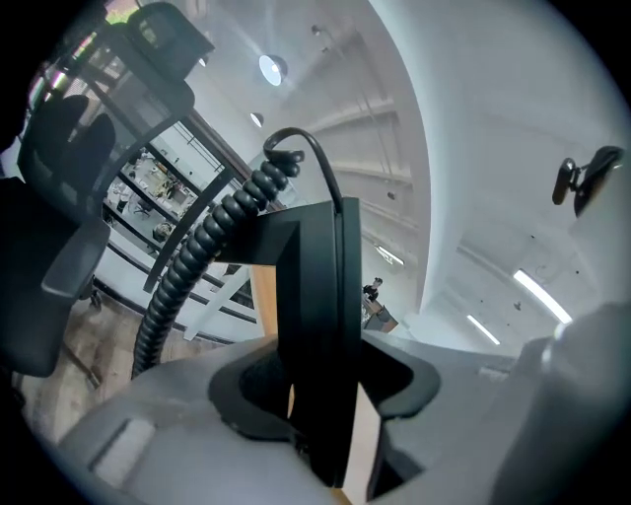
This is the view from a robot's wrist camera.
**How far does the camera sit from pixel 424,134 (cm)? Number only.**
79.9

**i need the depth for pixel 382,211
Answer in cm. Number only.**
472.0

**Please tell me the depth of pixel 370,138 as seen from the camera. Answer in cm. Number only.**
299.8

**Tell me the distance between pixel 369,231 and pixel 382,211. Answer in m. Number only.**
1.855

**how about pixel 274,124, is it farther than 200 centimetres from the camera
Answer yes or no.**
yes

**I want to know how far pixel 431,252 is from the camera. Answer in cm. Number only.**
196.6

